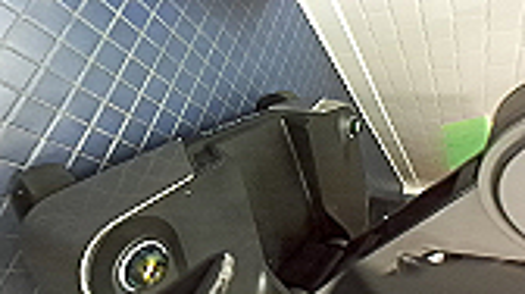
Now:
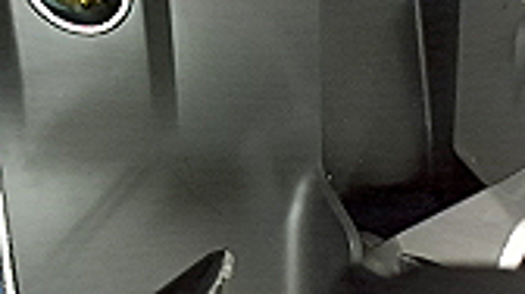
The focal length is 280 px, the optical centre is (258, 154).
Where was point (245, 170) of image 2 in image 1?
out of view
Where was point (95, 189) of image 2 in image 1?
out of view
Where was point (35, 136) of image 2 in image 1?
out of view
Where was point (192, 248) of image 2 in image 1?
out of view
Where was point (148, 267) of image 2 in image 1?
out of view
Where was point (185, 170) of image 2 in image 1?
out of view
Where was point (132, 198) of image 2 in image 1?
out of view
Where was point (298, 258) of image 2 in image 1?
out of view
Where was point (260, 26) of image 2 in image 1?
[226, 220]
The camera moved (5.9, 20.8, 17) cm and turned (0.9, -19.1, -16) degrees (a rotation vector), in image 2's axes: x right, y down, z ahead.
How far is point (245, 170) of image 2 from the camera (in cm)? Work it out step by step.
Same point in image 1: out of view, so can't triangulate
Depth by eye ~ 22.3 cm
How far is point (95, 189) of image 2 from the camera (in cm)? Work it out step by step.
Same point in image 1: out of view, so can't triangulate
Depth by eye ~ 18.1 cm
